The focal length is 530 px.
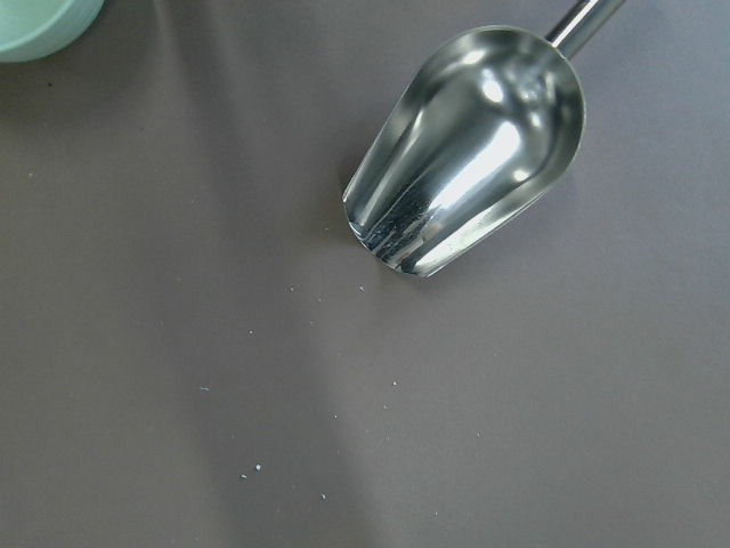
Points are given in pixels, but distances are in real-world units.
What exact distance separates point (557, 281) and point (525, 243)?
0.100ft

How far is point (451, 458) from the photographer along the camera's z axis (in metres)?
0.332

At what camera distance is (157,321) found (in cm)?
33.5

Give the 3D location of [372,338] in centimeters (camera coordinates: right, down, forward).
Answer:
(0.4, 4.2, 33.1)

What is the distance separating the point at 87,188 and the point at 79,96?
58 mm

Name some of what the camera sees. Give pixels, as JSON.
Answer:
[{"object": "mirror-glossy steel scoop", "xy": [468, 148]}]

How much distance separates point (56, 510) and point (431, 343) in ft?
0.878

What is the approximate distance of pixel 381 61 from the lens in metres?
0.324

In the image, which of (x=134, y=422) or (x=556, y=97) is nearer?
(x=556, y=97)

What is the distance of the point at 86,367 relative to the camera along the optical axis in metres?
0.338

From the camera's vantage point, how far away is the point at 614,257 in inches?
12.74

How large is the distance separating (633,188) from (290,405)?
251mm

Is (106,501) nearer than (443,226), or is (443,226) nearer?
(443,226)

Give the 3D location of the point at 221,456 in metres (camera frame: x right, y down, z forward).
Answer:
(-0.093, 0.118, 0.337)

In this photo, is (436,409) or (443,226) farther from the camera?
(436,409)

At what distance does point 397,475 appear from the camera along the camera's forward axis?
33.4 cm

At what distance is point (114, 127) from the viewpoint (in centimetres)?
33.1

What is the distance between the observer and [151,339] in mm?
336
